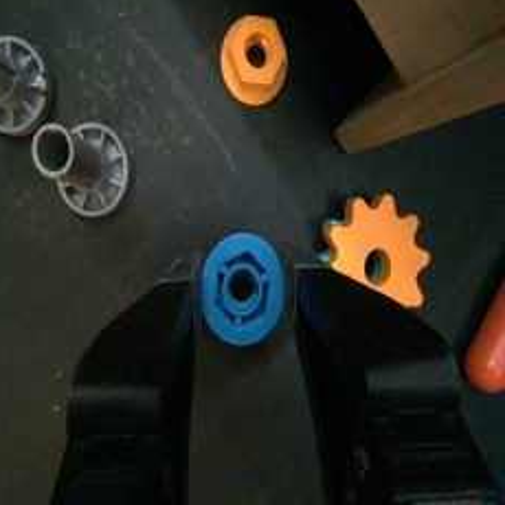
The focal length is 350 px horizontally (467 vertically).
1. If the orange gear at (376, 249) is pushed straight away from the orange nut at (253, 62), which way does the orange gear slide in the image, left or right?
Right.
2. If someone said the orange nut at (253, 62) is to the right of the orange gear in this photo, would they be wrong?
Yes.
